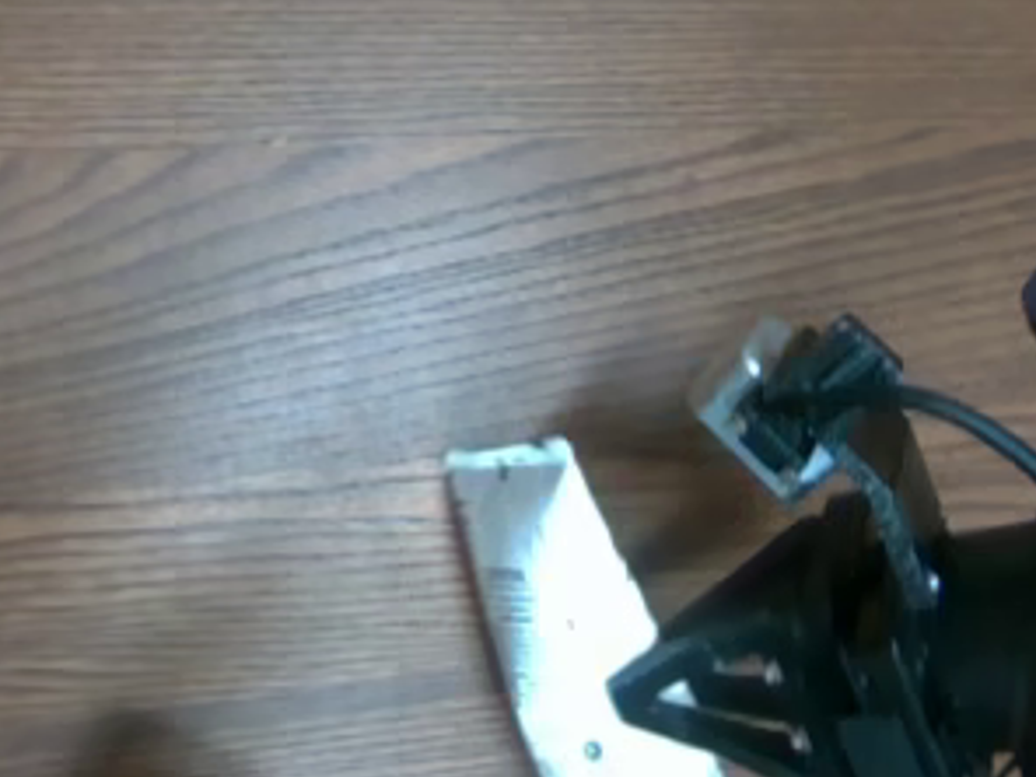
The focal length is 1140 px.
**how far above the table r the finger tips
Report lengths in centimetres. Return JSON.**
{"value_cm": 30.6}

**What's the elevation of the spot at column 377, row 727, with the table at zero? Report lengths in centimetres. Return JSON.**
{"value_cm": 0.0}

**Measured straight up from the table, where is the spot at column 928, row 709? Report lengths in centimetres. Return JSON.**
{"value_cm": 13.9}

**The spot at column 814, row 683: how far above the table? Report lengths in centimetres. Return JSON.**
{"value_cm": 11.7}

